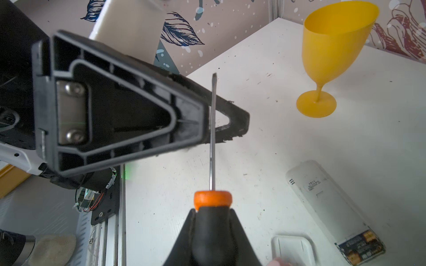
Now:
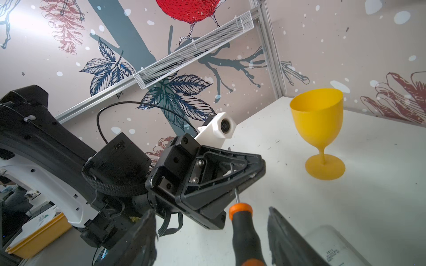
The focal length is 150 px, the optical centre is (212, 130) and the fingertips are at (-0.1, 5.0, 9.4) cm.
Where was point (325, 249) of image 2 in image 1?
[308, 181]
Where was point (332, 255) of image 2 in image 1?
[314, 185]
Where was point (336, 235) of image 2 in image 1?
[319, 168]
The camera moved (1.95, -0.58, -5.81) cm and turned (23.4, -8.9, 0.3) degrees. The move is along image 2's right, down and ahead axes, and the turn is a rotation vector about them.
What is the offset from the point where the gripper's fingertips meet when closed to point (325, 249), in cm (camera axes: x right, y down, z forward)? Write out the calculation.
Same point in image 1: (308, 181)
Lens distortion: small
Corrected for the turn = (308, 181) rotated by (-23.4, 8.9, -0.3) degrees = (384, 282)
Disparity in x = 384 - 325 = 59 px
Pixels from centre = 384 - 212 = 172 px
Depth = (focal length · move right - pixels from centre · move ahead) / disparity = (150 · 1.95 - 172 · (-5.81)) / 59 = (292.5 - (-999.32)) / 59 = 1291.82 / 59 = 21.9 cm
Right of the camera ≈ 16.7 cm
Down from the camera ≈ 16.4 cm
Offset = (right, down, depth) - fingertips = (16.7, 16.4, 21.9) - (-0.1, 5.0, 9.4) = (16.8, 11.4, 12.5) cm
Between the fingers? no
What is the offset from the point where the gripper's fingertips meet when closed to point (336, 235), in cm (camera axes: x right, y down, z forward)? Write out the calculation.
Same point in image 1: (319, 168)
Lens distortion: small
Corrected for the turn = (319, 168) rotated by (-23.4, 8.9, -0.3) degrees = (394, 259)
Disparity in x = 394 - 336 = 58 px
Pixels from centre = 394 - 212 = 182 px
Depth = (focal length · move right - pixels from centre · move ahead) / disparity = (150 · 1.95 - 182 · (-5.81)) / 58 = (292.5 - (-1057.42)) / 58 = 1349.92 / 58 = 23.3 cm
Right of the camera ≈ 19.4 cm
Down from the camera ≈ 15.3 cm
Offset = (right, down, depth) - fingertips = (19.4, 15.3, 23.3) - (-0.1, 5.0, 9.4) = (19.5, 10.3, 13.9) cm
Between the fingers? no
